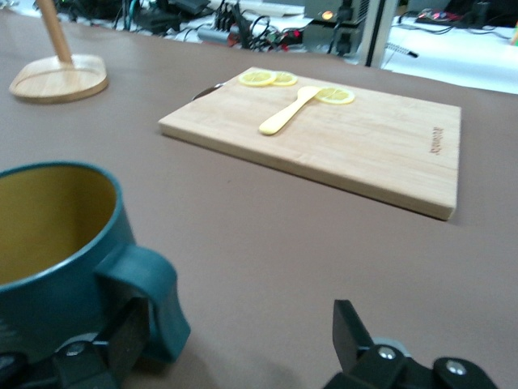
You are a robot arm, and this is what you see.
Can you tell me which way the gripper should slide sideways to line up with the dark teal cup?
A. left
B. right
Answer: A
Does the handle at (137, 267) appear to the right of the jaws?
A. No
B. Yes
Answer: A
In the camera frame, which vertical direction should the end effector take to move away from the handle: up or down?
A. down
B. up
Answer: A
